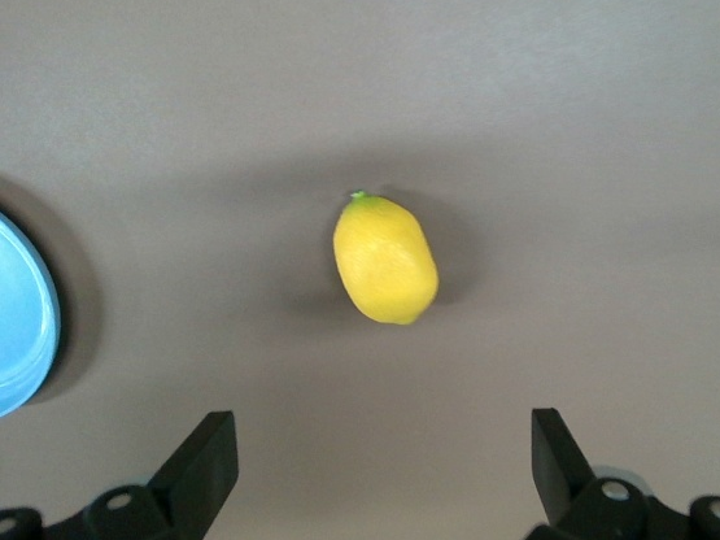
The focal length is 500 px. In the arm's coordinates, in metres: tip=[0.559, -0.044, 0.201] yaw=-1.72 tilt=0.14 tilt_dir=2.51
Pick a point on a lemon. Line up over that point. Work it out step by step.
Lemon: at (387, 269)
Where the gripper would land: (413, 272)
Error right in the picture ≈ -0.017 m
Error up in the picture ≈ 0.003 m
Picture right, in the arm's axes = (cos(yaw), sin(yaw)) = (cos(-1.72), sin(-1.72)) = (-0.149, -0.989)
Picture up, in the arm's axes = (-sin(yaw), cos(yaw)) = (0.989, -0.149)
Move = error right · picture right + error up · picture up = -0.017 · (-0.149, -0.989) + 0.003 · (0.989, -0.149) = (0.005, 0.016) m
Target = tip + move = (0.559, -0.044) + (0.005, 0.016) = (0.564, -0.028) m
Length of the move = √(0.005² + 0.016²) = 0.017 m
Lined up before the move (within 0.02 m)? 0.017 < 0.02, so yes
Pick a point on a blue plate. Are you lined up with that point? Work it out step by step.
Blue plate: at (30, 312)
Where the gripper would land: (413, 272)
Error right in the picture ≈ -0.291 m
Error up in the picture ≈ -0.045 m
Picture right, in the arm's axes = (cos(yaw), sin(yaw)) = (cos(-1.72), sin(-1.72)) = (-0.149, -0.989)
Picture up, in the arm's axes = (-sin(yaw), cos(yaw)) = (0.989, -0.149)
Move = error right · picture right + error up · picture up = -0.291 · (-0.149, -0.989) + (-0.045) · (0.989, -0.149) = (-0.001, 0.295) m
Target = tip + move = (0.559, -0.044) + (-0.001, 0.295) = (0.558, 0.251) m
Length of the move = √((-0.001)² + 0.295²) = 0.295 m
Lined up (within 0.02 m)? 0.295 ≥ 0.02, so no
